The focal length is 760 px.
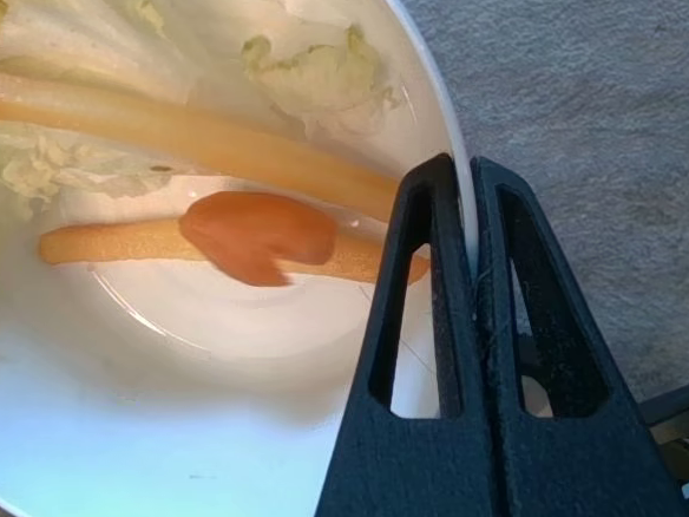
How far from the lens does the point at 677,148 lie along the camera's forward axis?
2.310 ft

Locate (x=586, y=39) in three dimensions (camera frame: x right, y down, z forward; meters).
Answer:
(0.231, -0.209, 0.696)

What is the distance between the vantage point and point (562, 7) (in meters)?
0.69

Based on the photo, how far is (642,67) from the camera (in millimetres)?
687

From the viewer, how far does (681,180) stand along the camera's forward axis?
712mm

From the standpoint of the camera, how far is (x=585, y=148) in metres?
0.73

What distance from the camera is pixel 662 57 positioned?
0.68m

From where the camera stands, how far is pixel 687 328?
2.472 feet

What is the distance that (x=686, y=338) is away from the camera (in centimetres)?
75.8

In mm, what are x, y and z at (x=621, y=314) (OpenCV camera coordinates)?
(287, 58, 770)

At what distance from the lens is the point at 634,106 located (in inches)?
27.69
